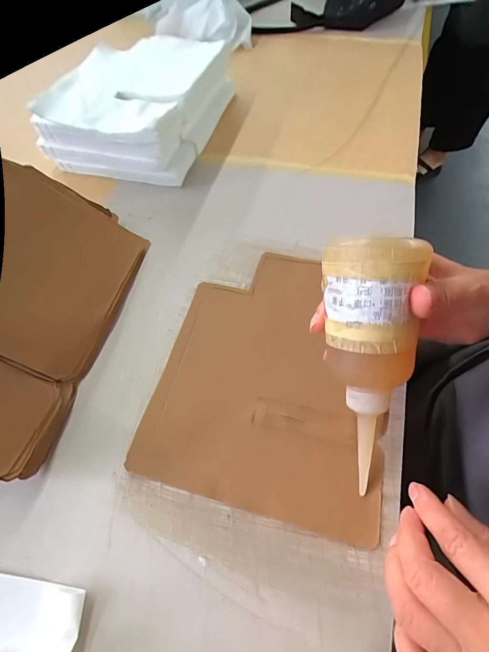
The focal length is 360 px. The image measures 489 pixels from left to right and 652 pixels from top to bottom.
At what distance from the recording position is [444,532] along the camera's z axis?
207 mm

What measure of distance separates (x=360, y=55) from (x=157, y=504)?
2.465 feet

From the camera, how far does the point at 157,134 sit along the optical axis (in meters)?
0.397

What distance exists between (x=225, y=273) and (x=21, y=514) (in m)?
0.270

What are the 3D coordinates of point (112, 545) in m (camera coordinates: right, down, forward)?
(-0.095, 0.158, 0.260)

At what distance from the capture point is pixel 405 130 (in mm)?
832

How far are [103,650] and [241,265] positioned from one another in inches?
12.72

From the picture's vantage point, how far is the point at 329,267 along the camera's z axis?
22.9 centimetres

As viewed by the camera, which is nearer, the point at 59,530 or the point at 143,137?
the point at 59,530

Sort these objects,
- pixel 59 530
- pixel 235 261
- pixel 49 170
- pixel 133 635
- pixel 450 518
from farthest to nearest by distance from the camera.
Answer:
pixel 49 170, pixel 235 261, pixel 59 530, pixel 133 635, pixel 450 518

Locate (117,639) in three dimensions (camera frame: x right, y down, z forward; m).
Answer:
(-0.081, 0.202, 0.232)

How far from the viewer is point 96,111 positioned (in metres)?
0.432

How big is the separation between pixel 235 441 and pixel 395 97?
0.786 m

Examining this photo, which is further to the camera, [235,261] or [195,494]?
[235,261]

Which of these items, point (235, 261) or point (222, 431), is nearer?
point (222, 431)

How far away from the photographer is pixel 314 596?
0.780 ft

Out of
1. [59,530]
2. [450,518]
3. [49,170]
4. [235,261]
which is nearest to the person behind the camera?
[450,518]

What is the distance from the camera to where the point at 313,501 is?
26.6 centimetres

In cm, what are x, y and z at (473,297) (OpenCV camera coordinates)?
(14.6, -1.8, 22.9)

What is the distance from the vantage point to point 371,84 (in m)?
0.684

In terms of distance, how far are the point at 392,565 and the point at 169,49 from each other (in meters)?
0.664

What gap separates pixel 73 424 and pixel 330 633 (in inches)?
9.48

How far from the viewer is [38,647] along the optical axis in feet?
0.723
